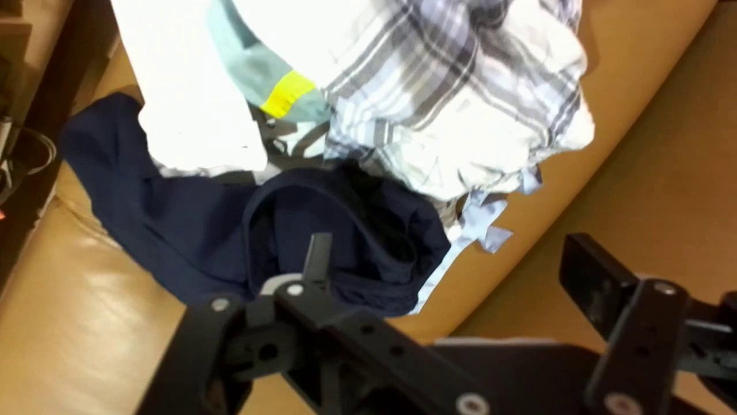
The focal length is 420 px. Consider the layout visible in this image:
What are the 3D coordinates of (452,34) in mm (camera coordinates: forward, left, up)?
(235, -46, 97)

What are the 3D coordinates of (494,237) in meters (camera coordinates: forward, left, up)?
(0.521, -0.154, -0.035)

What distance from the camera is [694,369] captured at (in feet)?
0.380

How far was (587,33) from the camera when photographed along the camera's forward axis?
1.384 ft

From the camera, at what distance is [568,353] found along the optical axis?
9.3cm

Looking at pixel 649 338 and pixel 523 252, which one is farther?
pixel 523 252

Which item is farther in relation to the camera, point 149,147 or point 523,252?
point 523,252

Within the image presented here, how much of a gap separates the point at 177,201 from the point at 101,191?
0.225ft

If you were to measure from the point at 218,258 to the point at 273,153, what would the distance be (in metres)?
0.090

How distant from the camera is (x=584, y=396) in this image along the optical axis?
79mm

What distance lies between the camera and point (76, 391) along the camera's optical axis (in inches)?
18.33

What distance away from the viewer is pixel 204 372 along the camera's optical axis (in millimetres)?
85

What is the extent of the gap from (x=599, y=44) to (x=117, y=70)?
1.523 feet

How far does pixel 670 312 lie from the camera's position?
0.101m

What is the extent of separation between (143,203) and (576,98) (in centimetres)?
32.0

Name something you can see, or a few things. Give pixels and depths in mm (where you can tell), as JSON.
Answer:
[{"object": "patterned cloth", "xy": [293, 140], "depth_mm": 317}, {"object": "pale blue ribbon", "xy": [476, 222]}]

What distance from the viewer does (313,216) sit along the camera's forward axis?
29.8 centimetres

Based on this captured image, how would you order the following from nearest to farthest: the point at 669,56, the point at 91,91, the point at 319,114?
the point at 319,114 < the point at 669,56 < the point at 91,91
